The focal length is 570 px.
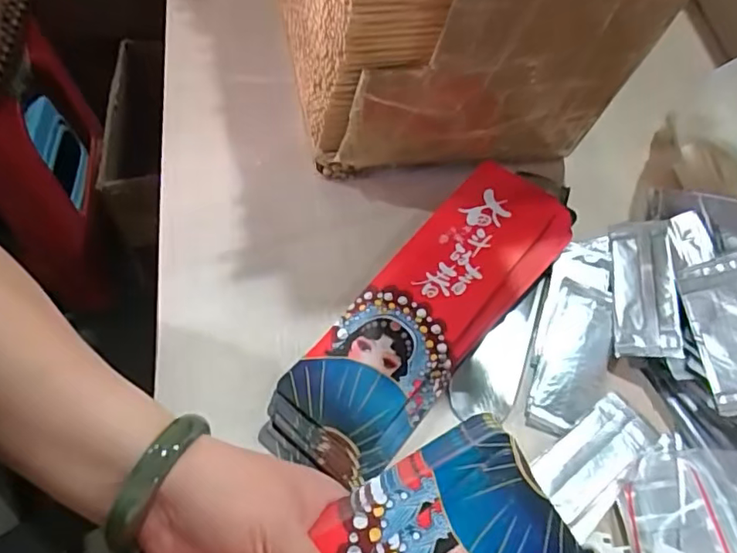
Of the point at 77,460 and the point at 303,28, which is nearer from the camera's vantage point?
the point at 77,460

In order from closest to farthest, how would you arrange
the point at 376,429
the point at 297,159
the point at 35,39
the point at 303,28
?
1. the point at 376,429
2. the point at 303,28
3. the point at 297,159
4. the point at 35,39

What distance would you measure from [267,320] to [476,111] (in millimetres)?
228

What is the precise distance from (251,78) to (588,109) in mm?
313

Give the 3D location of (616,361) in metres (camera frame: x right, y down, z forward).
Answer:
(0.194, 0.067, 0.450)

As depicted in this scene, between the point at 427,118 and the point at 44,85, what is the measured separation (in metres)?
0.70

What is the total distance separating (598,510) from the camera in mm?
392

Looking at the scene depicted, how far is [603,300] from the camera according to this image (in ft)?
1.54

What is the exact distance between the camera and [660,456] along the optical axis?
418mm

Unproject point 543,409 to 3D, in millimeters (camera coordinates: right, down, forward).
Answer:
(130, 99, 428)

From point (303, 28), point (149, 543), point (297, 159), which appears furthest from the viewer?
point (297, 159)

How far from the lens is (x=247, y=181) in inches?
19.97

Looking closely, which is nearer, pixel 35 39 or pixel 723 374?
pixel 723 374

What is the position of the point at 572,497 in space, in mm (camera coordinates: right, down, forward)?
(139, 151, 393)

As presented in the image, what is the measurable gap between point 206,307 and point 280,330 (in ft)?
0.19

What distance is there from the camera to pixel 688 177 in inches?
20.97

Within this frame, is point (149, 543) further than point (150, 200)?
No

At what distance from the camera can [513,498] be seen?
12.19 inches

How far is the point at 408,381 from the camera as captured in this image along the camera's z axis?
40.9cm

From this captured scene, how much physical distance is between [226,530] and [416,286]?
233 mm

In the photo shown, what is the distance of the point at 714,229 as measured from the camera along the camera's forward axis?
0.48 metres

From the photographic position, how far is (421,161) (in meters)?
0.49

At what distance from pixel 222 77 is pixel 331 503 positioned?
0.41m
